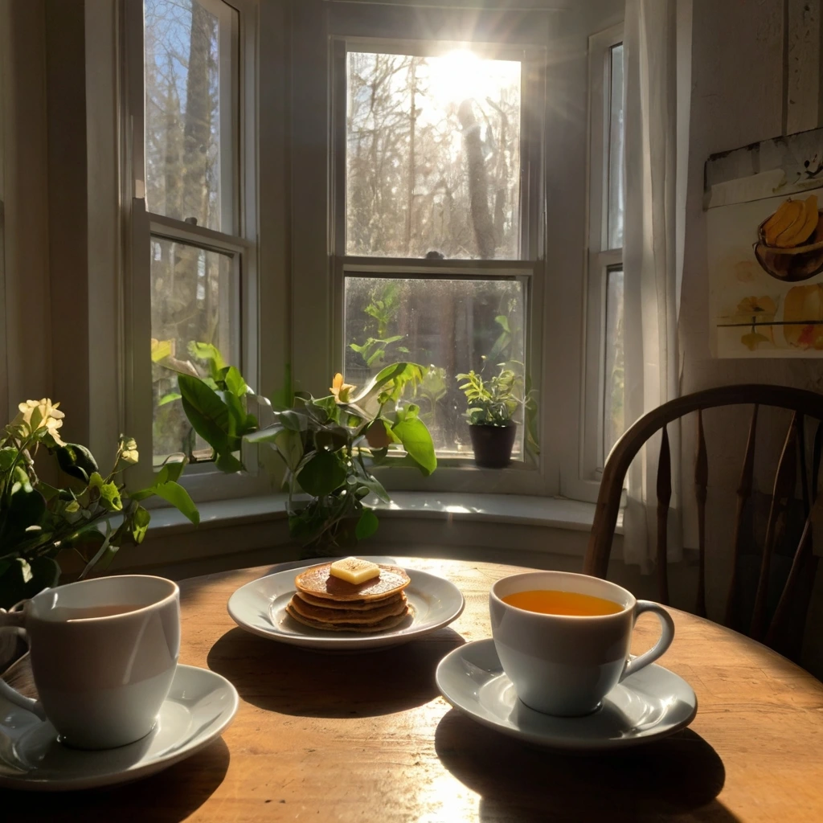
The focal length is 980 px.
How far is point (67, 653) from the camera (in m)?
0.574
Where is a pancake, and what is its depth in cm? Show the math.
Position in the image: (347, 625)
Opposite edges: (288, 615), (402, 622)
Span in the image = sqrt((402 - 288)^2 + (622 - 615)^2) = 114 px
True span ≈ 8.8 cm
Depth = focal length * true span / span in the image = 980 * 8.8 / 114 = 75.6 cm
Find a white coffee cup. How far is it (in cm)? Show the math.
Position in the image: (570, 642)
Opposite edges: (493, 639), (666, 647)
Span in the image = sqrt((666 - 493)^2 + (647 - 639)^2) = 173 px
True span ≈ 10.9 cm
Depth = focal length * true span / span in the image = 980 * 10.9 / 173 = 61.7 cm
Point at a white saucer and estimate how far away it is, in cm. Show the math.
Position in the image: (595, 730)
Opposite edges: (438, 686), (692, 718)
Span in the image = sqrt((692 - 438)^2 + (718 - 686)^2) = 256 px
True span ≈ 16.5 cm
Depth = focal length * true span / span in the image = 980 * 16.5 / 256 = 63.2 cm
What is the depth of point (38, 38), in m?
1.165
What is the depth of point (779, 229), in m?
1.145
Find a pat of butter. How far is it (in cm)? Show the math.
Position in the image: (354, 571)
Opposite edges: (329, 570), (379, 571)
Span in the image = sqrt((379 - 329)^2 + (571 - 570)^2) = 50 px
True span ≈ 4.0 cm
Depth = focal length * true span / span in the image = 980 * 4.0 / 50 = 78.4 cm
